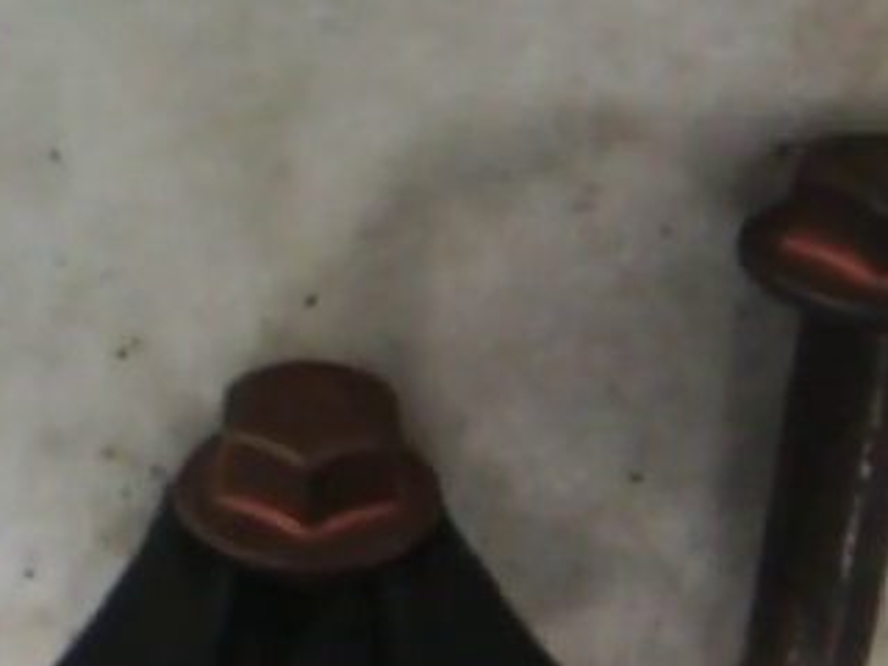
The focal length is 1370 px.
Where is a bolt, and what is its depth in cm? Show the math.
Position in the image: (306, 470)
Endpoints: (193, 533), (400, 426)
Size in pixels = sqrt((400 - 193)^2 + (533 - 426)^2) = 233 px
True size: about 1.7 cm
Distance from the camera = focal length * true size / size in pixels = 1370 * 1.7 / 233 = 10.0 cm
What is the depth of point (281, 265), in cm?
10.3
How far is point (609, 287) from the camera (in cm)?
10.5
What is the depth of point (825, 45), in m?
0.100
